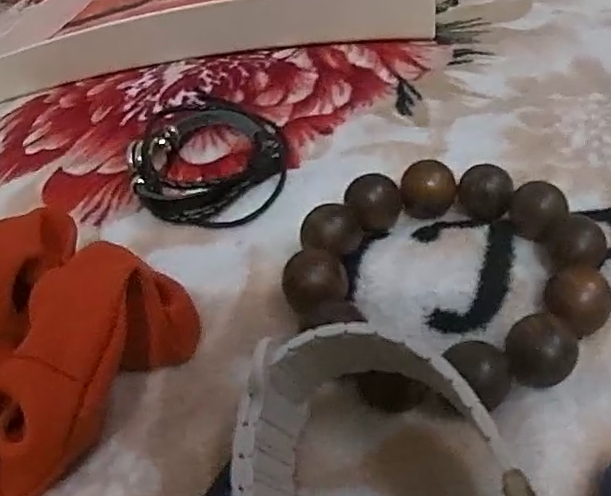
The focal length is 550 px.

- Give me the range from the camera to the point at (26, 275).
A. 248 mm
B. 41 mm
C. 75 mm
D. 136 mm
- D. 136 mm
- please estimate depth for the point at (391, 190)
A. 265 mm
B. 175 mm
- B. 175 mm
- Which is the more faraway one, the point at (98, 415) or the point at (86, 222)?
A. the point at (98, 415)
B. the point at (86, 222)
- B. the point at (86, 222)
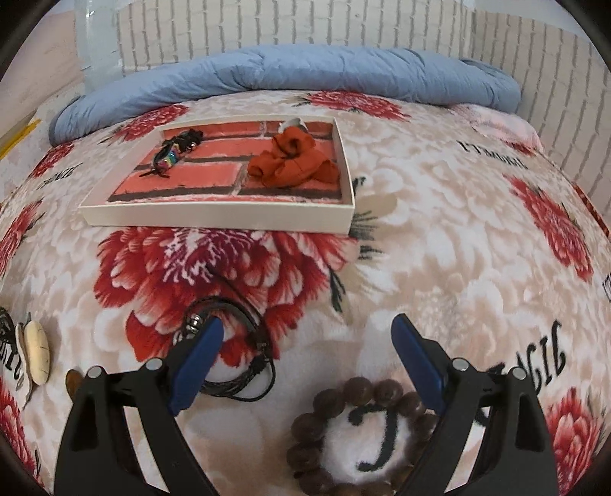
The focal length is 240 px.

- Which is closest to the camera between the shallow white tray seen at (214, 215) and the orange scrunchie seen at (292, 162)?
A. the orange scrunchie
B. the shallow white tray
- B. the shallow white tray
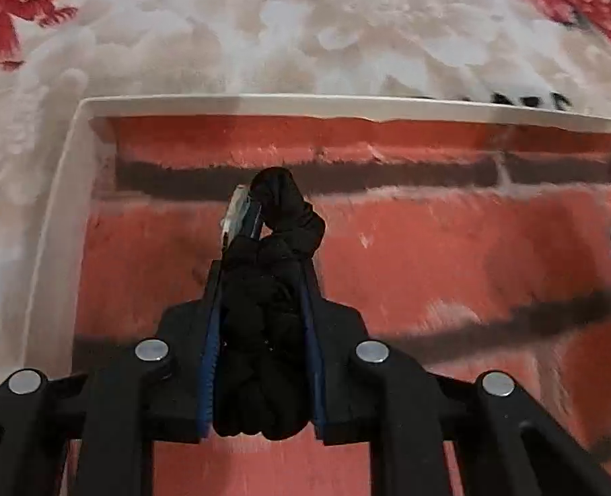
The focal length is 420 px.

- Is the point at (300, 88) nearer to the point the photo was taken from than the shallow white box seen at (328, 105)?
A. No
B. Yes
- A. No
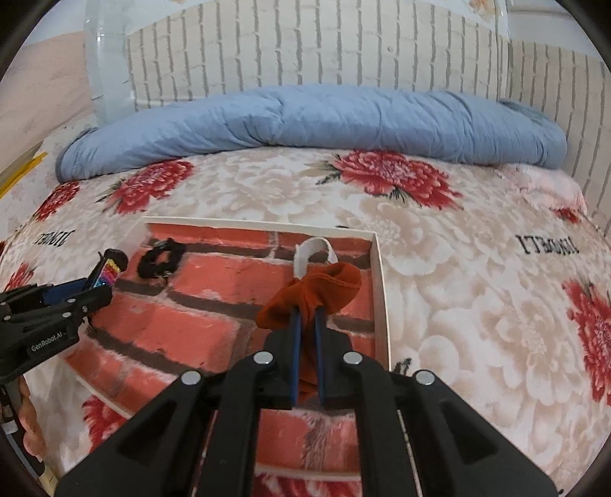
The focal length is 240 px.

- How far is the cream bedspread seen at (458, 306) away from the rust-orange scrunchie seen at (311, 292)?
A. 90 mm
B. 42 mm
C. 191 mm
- C. 191 mm
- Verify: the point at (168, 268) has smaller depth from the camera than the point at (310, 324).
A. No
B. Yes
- A. No
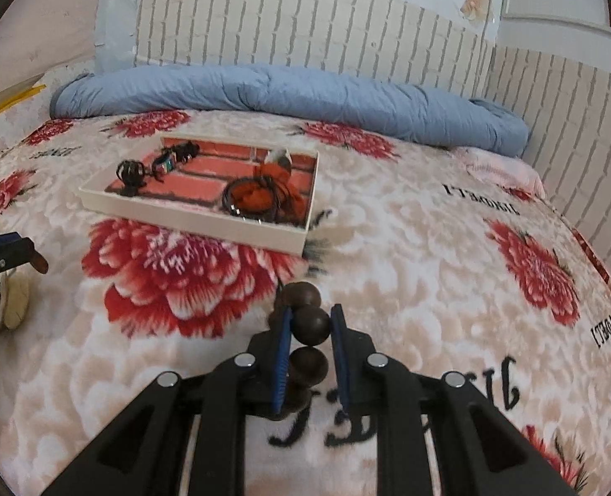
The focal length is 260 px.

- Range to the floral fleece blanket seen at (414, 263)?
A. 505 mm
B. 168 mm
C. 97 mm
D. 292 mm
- D. 292 mm
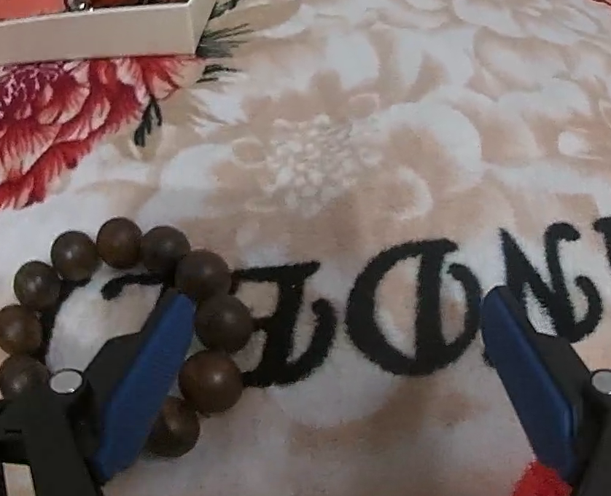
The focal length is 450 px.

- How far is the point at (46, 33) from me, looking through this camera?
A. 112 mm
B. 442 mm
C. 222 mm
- C. 222 mm
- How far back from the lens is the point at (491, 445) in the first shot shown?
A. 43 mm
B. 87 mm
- B. 87 mm
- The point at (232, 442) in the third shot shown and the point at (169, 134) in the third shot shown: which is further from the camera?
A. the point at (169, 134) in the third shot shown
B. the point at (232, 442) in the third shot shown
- A. the point at (169, 134) in the third shot shown
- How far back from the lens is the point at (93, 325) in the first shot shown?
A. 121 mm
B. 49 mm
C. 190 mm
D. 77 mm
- A. 121 mm
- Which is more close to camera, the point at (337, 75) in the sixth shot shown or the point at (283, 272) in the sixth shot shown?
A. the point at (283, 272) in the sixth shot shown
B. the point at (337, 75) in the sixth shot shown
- A. the point at (283, 272) in the sixth shot shown
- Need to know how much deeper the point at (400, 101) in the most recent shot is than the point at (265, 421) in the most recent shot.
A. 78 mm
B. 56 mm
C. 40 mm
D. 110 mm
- A. 78 mm
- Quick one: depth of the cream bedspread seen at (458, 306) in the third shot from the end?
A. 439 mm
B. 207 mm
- B. 207 mm
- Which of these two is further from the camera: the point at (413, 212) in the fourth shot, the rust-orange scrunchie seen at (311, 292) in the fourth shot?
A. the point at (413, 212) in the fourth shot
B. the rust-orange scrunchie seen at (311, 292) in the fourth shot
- A. the point at (413, 212) in the fourth shot
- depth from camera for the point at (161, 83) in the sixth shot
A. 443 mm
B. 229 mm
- B. 229 mm
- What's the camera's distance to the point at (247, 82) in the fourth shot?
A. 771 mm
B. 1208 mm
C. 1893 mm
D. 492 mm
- A. 771 mm
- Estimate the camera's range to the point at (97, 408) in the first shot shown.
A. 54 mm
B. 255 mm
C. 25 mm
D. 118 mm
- D. 118 mm
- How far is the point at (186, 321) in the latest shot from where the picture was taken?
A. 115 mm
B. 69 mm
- A. 115 mm
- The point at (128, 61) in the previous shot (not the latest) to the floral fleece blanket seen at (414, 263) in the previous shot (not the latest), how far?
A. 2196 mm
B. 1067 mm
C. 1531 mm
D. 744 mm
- C. 1531 mm
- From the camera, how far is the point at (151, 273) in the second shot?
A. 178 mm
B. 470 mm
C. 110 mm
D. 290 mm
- A. 178 mm
